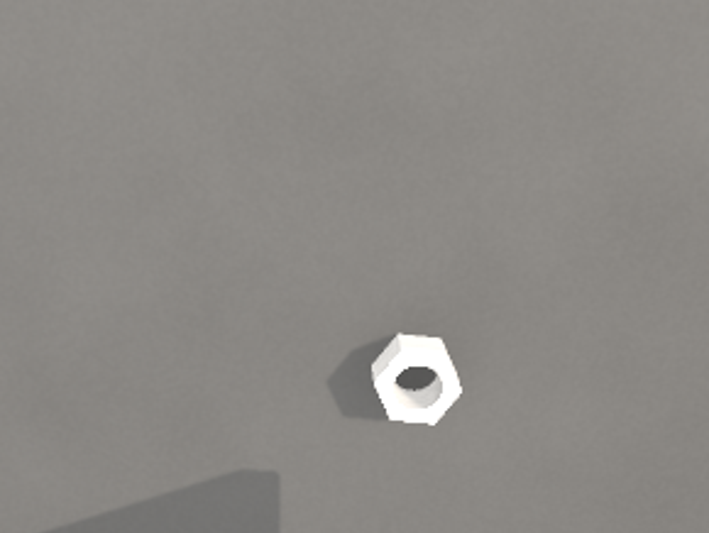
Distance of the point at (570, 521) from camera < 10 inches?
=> yes
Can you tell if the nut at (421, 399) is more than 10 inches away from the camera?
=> no
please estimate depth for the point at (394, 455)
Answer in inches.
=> 6.3 inches
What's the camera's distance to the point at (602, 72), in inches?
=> 5.6 inches
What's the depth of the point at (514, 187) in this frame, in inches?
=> 5.8 inches
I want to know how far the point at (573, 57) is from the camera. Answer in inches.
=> 5.5 inches
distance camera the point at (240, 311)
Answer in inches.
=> 5.9 inches
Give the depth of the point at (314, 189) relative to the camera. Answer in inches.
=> 5.7 inches
